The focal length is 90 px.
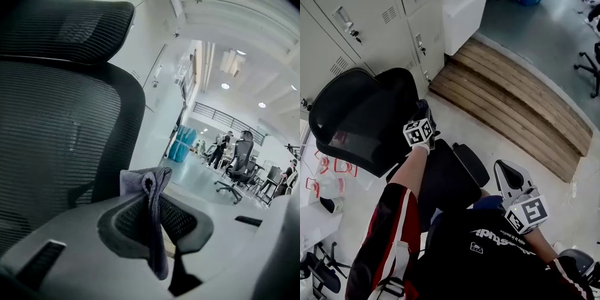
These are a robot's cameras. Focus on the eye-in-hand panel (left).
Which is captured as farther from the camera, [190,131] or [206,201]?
[190,131]

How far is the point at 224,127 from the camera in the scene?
5341 millimetres

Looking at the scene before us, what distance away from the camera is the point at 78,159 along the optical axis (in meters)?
0.116

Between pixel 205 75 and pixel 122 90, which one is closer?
pixel 122 90

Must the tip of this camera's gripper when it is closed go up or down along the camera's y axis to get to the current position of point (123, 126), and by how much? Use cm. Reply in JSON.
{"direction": "up", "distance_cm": 9.3}

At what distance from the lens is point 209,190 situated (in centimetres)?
134.8

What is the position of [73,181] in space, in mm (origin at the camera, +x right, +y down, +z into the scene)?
(-117, 49, 109)

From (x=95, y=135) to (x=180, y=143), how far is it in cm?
223.9

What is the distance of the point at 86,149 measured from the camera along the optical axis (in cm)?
12.3

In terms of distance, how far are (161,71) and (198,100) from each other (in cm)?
715.6

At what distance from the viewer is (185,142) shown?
2.146m

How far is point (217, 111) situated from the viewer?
17.521 ft

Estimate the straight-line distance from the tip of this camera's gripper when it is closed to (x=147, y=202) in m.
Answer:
0.023

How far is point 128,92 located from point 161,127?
2.286 feet

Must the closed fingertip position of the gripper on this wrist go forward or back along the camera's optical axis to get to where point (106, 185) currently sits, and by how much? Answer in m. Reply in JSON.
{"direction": "forward", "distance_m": 0.033}

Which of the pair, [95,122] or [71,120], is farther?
[95,122]

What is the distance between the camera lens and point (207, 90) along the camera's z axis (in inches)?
207.70

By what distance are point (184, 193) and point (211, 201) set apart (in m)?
0.468

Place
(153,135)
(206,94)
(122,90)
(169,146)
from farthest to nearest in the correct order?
(206,94) > (169,146) > (153,135) > (122,90)

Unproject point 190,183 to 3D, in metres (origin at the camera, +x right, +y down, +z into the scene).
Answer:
(0.684, 0.581, 1.397)

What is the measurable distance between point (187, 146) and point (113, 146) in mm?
2296

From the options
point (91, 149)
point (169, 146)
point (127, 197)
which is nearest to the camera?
point (127, 197)

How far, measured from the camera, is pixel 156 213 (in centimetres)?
9.2

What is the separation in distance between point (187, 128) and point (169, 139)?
1.158m

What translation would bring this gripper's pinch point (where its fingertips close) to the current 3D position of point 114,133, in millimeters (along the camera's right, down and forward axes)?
(-71, -80, 38)

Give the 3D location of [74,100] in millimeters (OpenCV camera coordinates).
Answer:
(-112, -72, 98)

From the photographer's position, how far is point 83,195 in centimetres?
11.5
